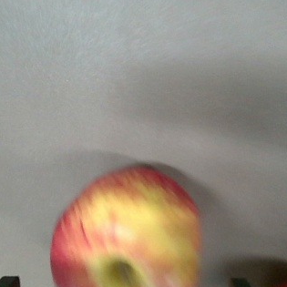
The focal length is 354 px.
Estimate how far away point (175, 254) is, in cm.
14.3
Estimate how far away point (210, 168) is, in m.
0.196
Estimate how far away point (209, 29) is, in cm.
17.6
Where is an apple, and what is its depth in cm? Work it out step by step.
Location: (126, 248)
Edges: (51, 244), (199, 251)
Apparent size = sqrt((199 - 51)**2 + (251 - 244)**2) = 148 px
Actual size ~ 6.5 cm
Distance = focal length * actual size / apparent size = 354 * 6.5 / 148 = 15.5 cm
